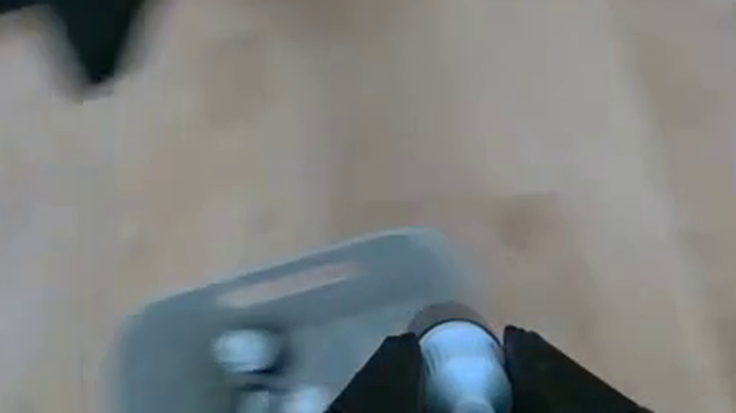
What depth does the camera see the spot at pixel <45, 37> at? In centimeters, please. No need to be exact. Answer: 41
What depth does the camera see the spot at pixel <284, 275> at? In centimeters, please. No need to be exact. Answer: 30
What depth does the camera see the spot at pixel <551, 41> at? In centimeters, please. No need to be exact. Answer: 32
